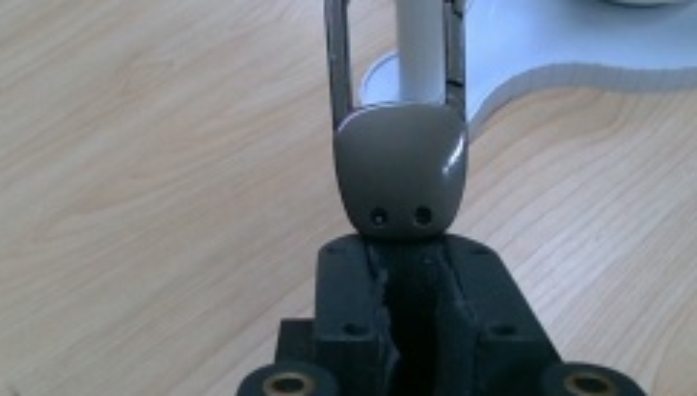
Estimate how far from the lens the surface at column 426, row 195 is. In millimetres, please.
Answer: 111 mm
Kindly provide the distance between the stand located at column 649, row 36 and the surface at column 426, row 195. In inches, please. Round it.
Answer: 10 in
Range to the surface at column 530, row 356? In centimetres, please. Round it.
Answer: 8 cm
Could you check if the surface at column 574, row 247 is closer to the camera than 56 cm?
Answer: Yes
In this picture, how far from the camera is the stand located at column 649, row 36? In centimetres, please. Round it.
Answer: 31 cm
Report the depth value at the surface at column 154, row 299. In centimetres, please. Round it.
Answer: 27 cm
